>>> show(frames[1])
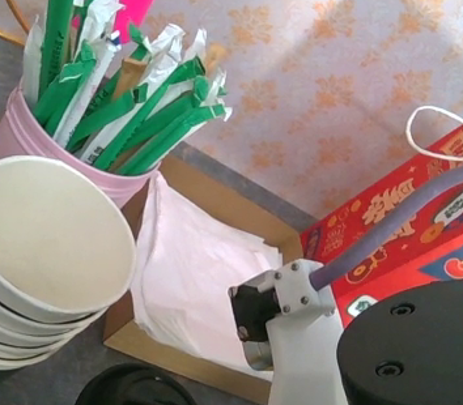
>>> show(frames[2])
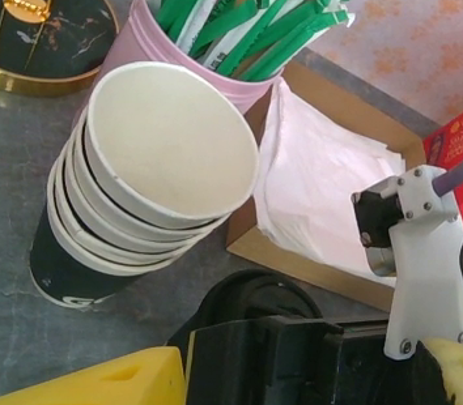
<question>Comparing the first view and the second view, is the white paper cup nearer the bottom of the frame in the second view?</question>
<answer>no</answer>
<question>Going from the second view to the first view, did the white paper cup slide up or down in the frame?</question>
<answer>down</answer>
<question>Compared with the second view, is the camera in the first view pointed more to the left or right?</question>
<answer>right</answer>
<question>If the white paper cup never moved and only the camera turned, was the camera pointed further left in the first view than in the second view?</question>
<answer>no</answer>
